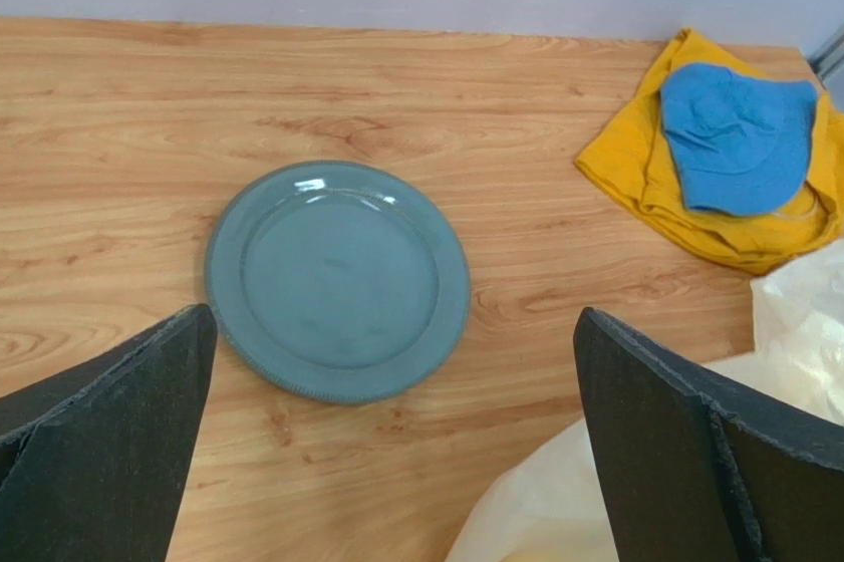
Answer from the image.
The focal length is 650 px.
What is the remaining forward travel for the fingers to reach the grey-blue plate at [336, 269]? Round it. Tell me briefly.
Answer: 26 centimeters more.
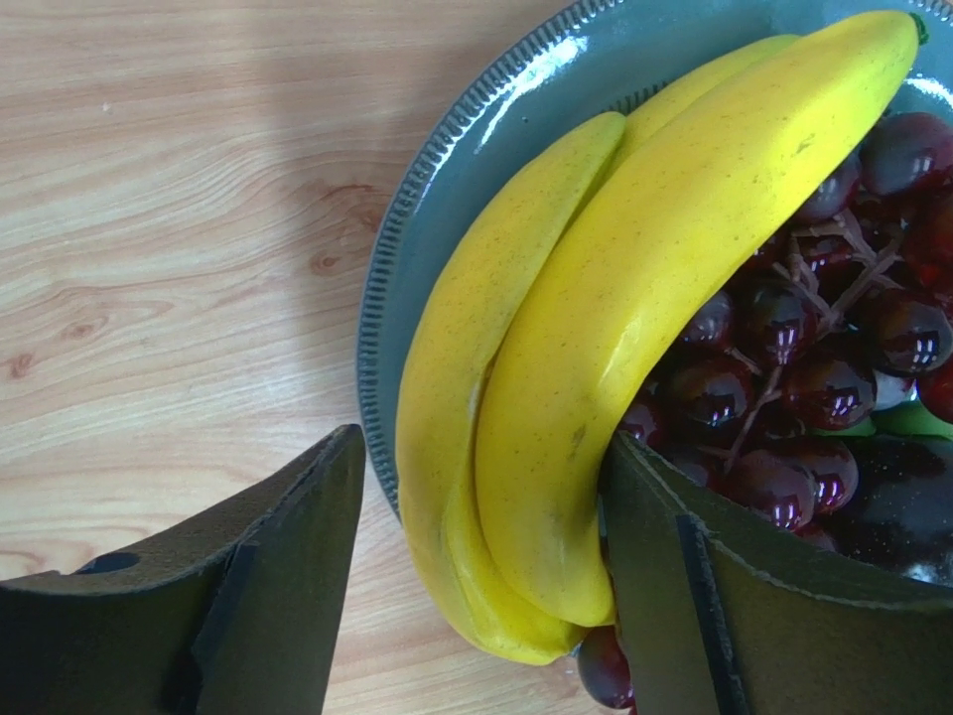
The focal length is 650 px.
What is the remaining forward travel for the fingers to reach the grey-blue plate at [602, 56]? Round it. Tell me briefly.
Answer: 9 centimeters more.
